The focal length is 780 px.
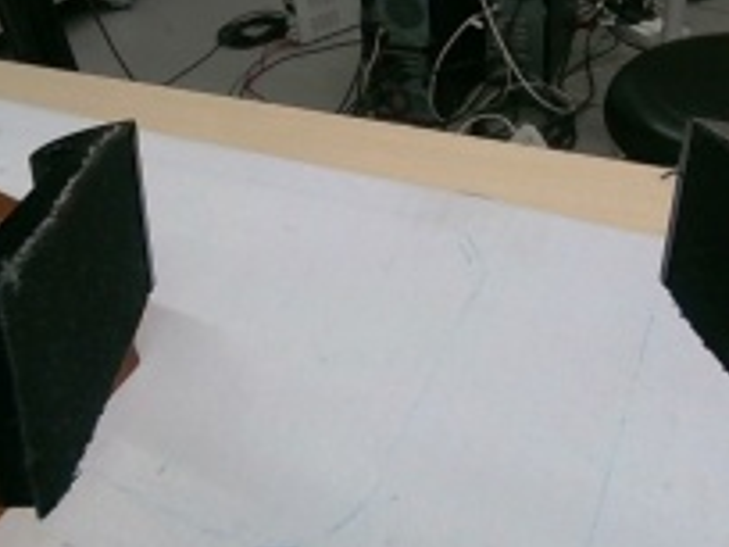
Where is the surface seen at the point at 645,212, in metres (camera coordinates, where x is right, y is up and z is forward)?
(0.141, 0.031, 0.394)

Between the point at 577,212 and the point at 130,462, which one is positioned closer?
the point at 130,462

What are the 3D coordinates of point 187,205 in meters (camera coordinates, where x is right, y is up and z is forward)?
(-0.095, 0.037, 0.412)

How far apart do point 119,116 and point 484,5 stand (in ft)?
4.029

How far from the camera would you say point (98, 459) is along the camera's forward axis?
297 millimetres

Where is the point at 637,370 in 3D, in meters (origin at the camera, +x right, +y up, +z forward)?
(0.104, -0.036, 0.301)

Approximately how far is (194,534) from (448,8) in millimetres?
1471

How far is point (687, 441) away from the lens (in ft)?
0.906

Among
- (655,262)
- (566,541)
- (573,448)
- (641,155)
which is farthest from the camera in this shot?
(641,155)

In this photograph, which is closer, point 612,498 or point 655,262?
point 612,498

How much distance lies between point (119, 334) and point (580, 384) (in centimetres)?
23.1

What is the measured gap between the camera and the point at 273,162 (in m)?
0.434

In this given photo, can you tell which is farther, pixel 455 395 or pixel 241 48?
pixel 241 48

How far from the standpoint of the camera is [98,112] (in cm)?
53.0

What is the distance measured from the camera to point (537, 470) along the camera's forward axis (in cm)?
27.5

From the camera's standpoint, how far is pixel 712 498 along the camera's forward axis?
0.260 m

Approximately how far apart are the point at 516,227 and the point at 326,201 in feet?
0.319

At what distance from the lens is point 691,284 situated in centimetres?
11.8

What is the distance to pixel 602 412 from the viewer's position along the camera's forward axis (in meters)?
0.289

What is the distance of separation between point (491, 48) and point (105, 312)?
1695 mm

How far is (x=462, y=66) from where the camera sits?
1.680 m

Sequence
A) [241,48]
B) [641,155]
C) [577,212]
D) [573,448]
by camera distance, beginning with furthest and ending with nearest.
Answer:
1. [241,48]
2. [641,155]
3. [577,212]
4. [573,448]

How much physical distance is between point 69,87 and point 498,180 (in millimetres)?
342
